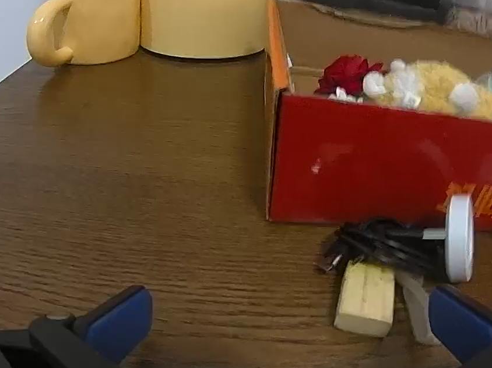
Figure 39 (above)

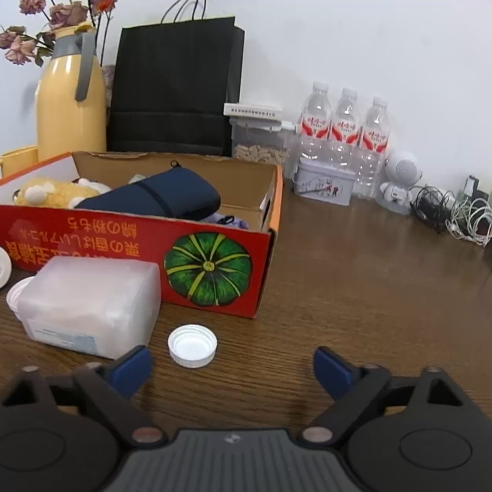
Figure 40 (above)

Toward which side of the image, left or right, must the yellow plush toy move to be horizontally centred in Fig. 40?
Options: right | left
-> right
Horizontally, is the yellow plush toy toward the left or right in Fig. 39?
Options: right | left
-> right
